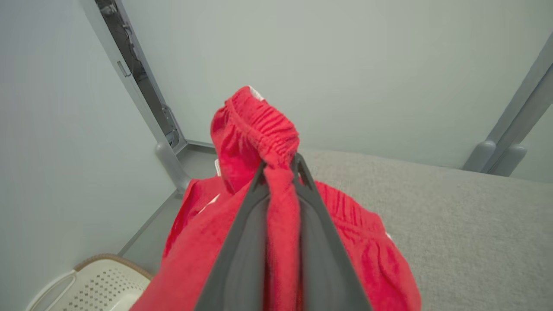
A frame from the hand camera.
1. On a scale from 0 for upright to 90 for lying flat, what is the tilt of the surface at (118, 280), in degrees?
14
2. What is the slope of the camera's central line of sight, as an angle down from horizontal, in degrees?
38
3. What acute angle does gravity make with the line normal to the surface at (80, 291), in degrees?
86
